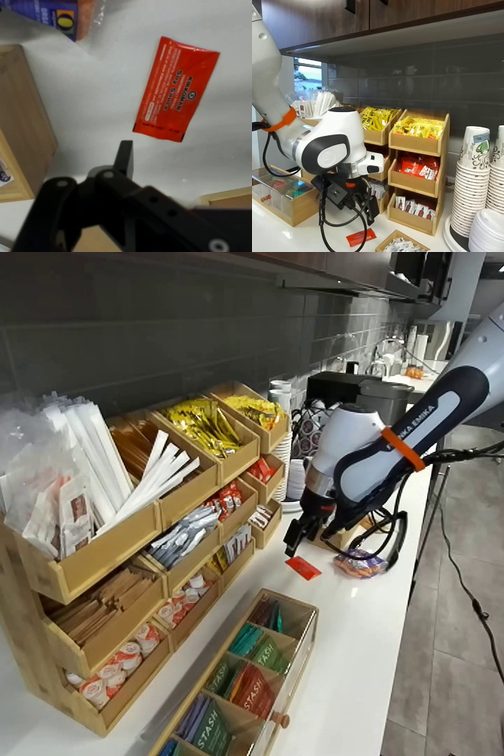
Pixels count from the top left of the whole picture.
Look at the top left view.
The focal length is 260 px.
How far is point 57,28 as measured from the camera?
0.15 metres

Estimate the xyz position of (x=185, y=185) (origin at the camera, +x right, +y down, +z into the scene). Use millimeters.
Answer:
(61, 61, 259)

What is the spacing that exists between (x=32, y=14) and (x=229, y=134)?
176 mm

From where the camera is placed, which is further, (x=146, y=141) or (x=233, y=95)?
(x=146, y=141)

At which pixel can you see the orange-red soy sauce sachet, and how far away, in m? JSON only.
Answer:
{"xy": [176, 91], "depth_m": 0.197}

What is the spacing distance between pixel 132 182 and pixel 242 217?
4.5 cm

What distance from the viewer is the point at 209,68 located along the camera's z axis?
0.19 m

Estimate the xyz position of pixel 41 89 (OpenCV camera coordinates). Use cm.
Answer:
(-6.4, -2.8, 20.4)

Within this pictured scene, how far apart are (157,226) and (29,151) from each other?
0.13 meters

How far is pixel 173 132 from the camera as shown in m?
0.22

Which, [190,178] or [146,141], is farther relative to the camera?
[190,178]

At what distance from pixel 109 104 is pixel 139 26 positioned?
0.06m

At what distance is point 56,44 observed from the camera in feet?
0.61

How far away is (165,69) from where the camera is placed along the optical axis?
18.9cm

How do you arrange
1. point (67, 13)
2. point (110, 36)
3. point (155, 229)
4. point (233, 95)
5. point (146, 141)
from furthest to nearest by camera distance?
1. point (146, 141)
2. point (233, 95)
3. point (110, 36)
4. point (67, 13)
5. point (155, 229)

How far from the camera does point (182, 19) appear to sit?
0.17m

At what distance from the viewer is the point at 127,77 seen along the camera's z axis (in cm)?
19.6

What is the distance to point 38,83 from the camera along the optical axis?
20.2cm
